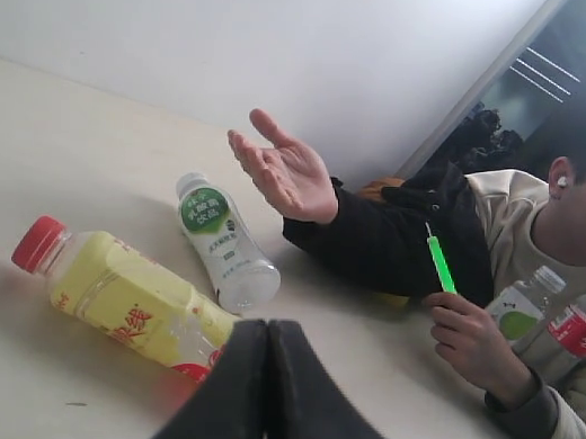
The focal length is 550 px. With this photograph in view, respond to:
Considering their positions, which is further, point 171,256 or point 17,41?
point 17,41

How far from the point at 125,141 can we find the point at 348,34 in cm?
54.3

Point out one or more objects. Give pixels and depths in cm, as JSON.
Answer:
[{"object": "red-labelled bottle", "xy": [580, 330], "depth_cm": 78.6}]

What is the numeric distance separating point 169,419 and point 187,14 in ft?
2.00

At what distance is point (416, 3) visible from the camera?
1.12 m

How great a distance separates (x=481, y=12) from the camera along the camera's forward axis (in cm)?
130.3

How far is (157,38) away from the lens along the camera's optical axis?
800 mm

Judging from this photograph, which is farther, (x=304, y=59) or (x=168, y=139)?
(x=304, y=59)

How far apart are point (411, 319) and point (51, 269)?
584 millimetres

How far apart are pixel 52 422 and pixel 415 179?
874mm

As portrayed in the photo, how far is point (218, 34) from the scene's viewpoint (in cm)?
86.4

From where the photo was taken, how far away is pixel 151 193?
640mm

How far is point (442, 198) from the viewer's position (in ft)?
3.10

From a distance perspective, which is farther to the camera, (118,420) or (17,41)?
(17,41)

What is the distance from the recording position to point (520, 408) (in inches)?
26.77

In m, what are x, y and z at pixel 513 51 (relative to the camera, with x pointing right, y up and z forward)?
(0.581, 0.446, 1.505)

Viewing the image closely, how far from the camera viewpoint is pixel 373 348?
0.68m

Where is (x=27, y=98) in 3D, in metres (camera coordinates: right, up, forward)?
(-0.309, 0.141, 0.634)
